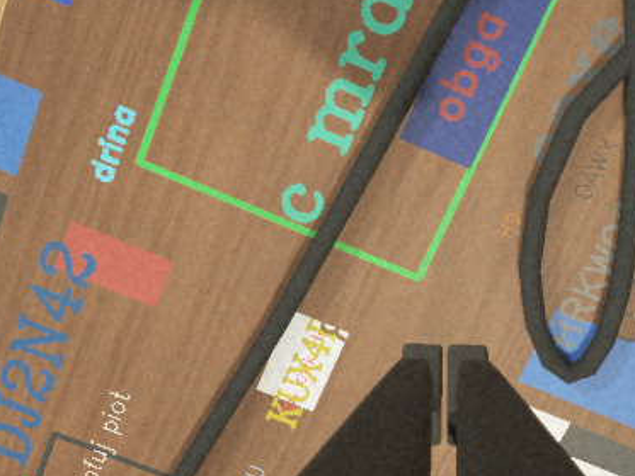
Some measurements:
Operator: Is the spot at column 261, row 221 left or right of the gripper, and by how much? In mm, please.
Robot: Left by 51 millimeters.
Operator: I need the approach-axis distance from the fingertips to the spot at column 261, row 221. In mm, please.
Robot: 66 millimeters.
